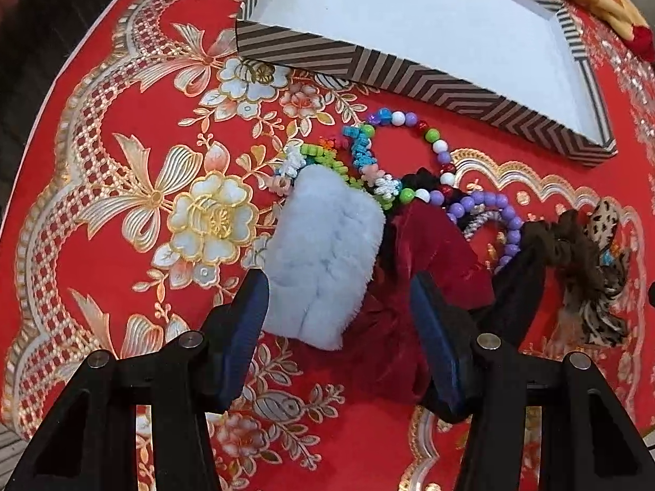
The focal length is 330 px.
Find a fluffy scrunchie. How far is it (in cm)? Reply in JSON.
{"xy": [323, 260], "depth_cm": 13.8}
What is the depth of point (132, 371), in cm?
6.6
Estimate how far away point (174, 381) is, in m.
0.061
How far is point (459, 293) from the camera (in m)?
0.152
